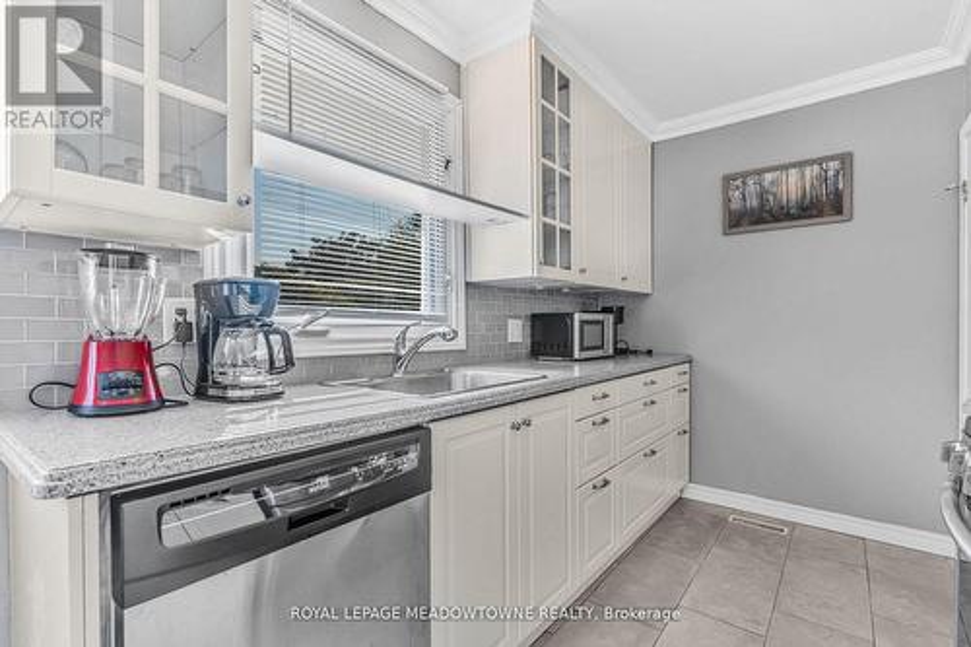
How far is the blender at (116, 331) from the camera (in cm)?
108.5
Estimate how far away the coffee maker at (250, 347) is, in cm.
124.2
